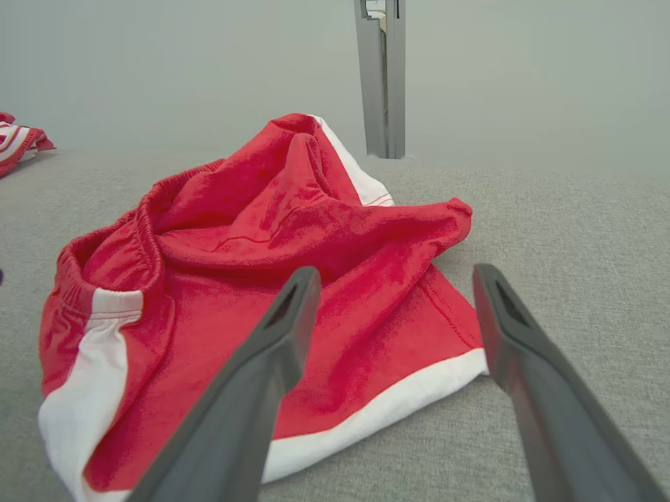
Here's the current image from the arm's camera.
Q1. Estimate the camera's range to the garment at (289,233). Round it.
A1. 9 in

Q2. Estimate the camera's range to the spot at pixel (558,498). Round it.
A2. 2 in

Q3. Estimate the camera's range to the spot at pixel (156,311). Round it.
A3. 9 in

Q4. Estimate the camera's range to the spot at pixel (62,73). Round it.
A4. 33 in

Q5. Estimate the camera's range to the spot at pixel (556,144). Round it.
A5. 24 in

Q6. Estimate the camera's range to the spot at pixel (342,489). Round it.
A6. 6 in

